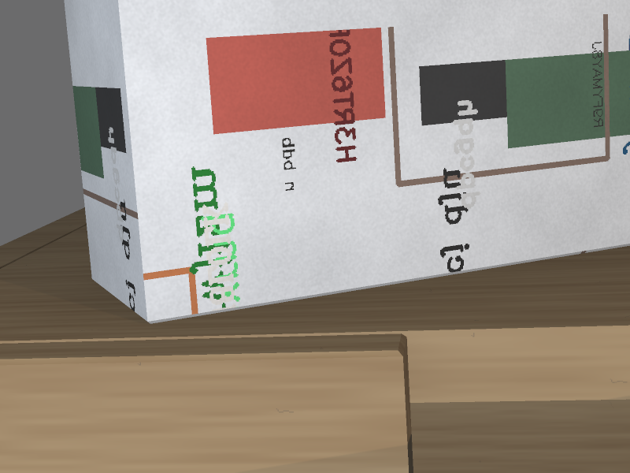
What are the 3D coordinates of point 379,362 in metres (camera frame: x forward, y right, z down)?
(0.212, 0.013, 0.024)

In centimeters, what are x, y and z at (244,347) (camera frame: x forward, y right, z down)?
(22.1, -1.4, 2.2)

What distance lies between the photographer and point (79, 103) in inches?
11.05

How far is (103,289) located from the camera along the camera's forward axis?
0.931 ft

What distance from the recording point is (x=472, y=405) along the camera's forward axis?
458 millimetres

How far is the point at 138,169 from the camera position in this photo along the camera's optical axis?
9.37 inches

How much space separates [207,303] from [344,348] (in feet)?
0.150

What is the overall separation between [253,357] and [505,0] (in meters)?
0.115

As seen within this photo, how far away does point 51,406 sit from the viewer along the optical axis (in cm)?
22.3

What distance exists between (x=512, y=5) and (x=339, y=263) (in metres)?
0.077

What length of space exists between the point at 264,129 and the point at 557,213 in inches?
3.34

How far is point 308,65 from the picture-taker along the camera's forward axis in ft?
0.823

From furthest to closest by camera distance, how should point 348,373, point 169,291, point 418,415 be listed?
point 418,415 > point 169,291 > point 348,373

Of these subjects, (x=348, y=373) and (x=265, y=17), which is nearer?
(x=348, y=373)

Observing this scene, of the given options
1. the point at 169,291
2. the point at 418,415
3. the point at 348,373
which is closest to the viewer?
the point at 348,373

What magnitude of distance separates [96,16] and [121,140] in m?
0.031

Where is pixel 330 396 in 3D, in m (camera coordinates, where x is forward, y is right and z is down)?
(0.214, 0.003, 0.031)

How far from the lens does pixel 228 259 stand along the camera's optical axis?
9.82 inches

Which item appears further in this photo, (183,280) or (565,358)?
(183,280)

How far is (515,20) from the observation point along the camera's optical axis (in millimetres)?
272

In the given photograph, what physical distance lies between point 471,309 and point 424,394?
0.024 m

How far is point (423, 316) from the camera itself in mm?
236
